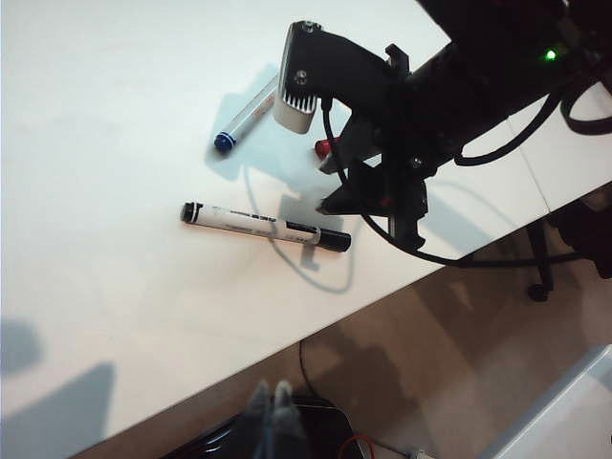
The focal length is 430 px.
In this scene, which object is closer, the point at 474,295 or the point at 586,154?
the point at 586,154

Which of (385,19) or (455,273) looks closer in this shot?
(385,19)

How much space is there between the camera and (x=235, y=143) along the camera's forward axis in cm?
36.2

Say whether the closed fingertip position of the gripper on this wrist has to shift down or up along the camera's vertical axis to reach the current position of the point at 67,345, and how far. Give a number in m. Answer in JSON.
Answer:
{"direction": "down", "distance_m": 0.034}

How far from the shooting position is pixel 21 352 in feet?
0.856

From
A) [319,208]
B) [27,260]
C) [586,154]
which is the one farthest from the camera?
[586,154]

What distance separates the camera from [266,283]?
0.349 metres

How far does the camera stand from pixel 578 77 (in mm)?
223

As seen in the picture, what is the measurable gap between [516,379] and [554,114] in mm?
1223

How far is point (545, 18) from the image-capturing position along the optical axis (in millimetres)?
205

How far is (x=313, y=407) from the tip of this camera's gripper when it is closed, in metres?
1.021

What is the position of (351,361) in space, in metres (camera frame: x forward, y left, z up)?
(1.263, -0.108, -0.382)

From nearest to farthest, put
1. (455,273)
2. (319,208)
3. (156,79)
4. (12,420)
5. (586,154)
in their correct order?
1. (12,420)
2. (156,79)
3. (319,208)
4. (586,154)
5. (455,273)

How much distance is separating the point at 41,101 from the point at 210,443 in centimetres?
83.4

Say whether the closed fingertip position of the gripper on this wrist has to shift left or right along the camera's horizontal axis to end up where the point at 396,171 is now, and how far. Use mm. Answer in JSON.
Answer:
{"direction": "right", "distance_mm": 62}

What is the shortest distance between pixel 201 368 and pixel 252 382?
0.833m

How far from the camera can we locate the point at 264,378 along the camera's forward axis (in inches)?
44.33

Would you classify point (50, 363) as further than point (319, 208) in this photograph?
No

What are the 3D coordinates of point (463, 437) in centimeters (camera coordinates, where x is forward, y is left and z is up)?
(138.0, -47.1, -65.4)

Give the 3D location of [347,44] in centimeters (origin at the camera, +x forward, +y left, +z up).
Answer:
(27.1, -2.1, 11.6)

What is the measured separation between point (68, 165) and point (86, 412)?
0.536ft

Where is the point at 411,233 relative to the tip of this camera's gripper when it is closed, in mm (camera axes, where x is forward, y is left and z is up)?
(166, -68, 36)

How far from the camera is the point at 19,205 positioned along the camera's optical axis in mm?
282

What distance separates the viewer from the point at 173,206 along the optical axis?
0.330 meters

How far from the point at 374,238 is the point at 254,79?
0.184 meters

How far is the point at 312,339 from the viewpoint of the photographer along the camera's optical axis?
4.020 feet

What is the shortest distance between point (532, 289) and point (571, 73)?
1709 mm
